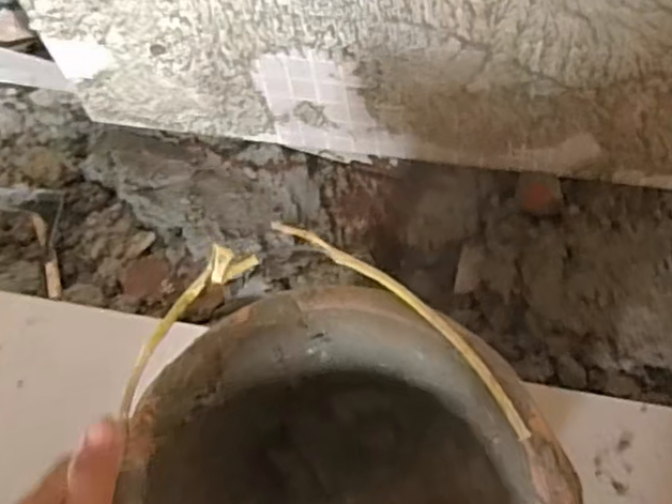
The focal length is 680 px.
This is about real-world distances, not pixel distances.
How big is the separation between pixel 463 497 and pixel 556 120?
30.7cm

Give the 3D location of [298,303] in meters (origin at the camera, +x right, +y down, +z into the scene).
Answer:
(-0.021, 0.030, 0.429)

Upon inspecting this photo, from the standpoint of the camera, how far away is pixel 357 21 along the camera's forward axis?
519 mm

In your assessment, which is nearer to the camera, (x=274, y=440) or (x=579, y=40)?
(x=579, y=40)

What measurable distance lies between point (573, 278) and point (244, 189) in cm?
32.4

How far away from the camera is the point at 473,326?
0.634 meters

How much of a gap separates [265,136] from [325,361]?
0.264 metres

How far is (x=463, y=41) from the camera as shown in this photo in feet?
1.671

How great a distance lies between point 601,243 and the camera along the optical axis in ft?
1.944

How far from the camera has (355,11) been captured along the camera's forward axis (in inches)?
20.10

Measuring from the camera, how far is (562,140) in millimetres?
574

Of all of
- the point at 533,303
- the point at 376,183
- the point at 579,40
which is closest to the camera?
the point at 579,40

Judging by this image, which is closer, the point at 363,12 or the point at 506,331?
the point at 363,12

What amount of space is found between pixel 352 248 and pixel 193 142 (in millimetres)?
203

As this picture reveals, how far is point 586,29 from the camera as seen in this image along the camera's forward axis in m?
0.472

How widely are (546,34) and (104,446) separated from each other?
15.50 inches

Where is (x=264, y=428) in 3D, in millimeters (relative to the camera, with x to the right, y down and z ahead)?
(-53, 137, 561)

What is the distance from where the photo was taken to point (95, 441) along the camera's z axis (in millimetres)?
374

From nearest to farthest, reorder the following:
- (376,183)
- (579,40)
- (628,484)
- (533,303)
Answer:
1. (579,40)
2. (628,484)
3. (533,303)
4. (376,183)

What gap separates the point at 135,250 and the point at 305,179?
0.588 feet

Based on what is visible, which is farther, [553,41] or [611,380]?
[611,380]

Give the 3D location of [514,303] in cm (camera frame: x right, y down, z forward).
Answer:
(16.2, 4.5, 60.3)

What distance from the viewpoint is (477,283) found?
0.629 m
